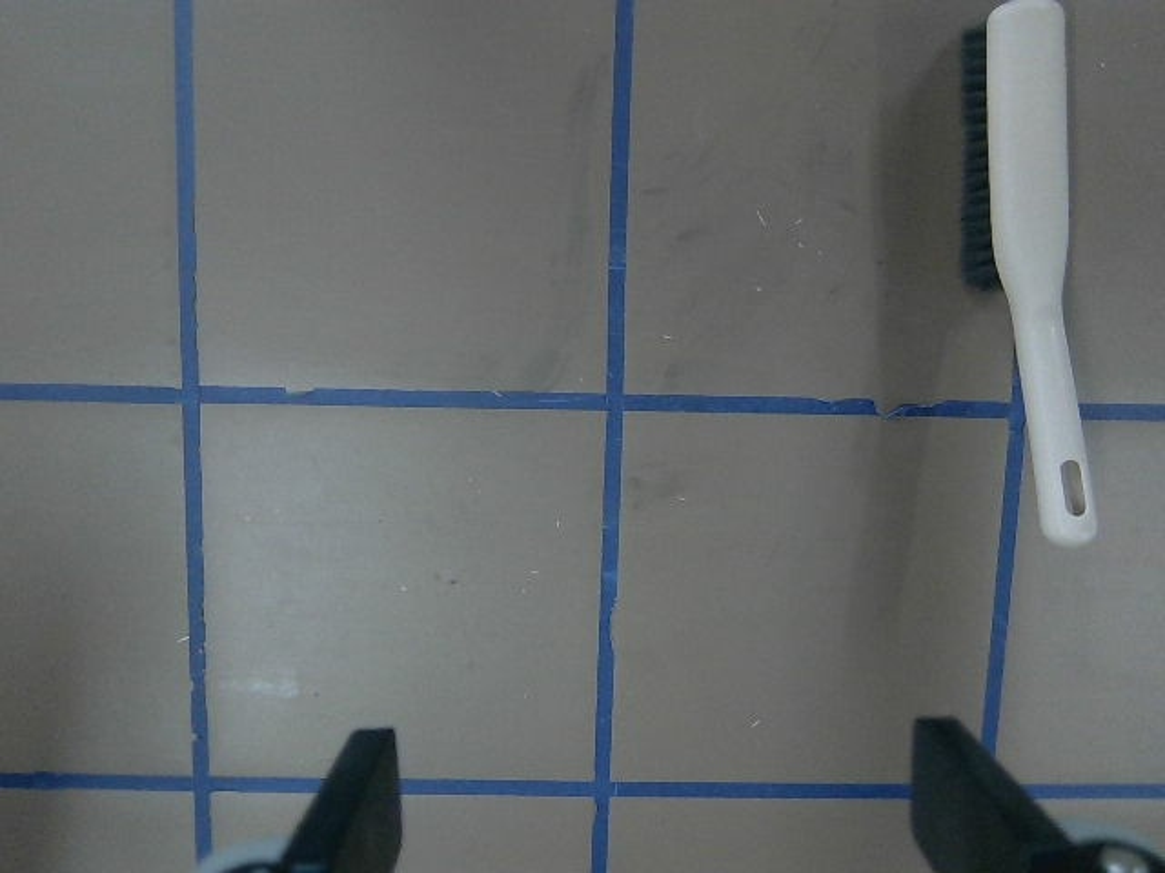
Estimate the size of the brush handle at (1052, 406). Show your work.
Actual span ~ 12.1 cm
Edges: (1039, 308), (1071, 544)
Span in the image = sqrt((1071 - 1039)**2 + (544 - 308)**2) = 238 px
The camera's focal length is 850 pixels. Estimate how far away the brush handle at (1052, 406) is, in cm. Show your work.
Distance from the camera = focal length * actual span / span in the image = 850 * 12.1 / 238 = 43.2 cm
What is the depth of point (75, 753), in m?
0.511
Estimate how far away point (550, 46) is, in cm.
46.3
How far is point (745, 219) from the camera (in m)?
0.477
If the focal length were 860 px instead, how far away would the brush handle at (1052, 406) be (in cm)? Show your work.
Distance from the camera = focal length * actual span / span in the image = 860 * 12.1 / 238 = 43.7 cm
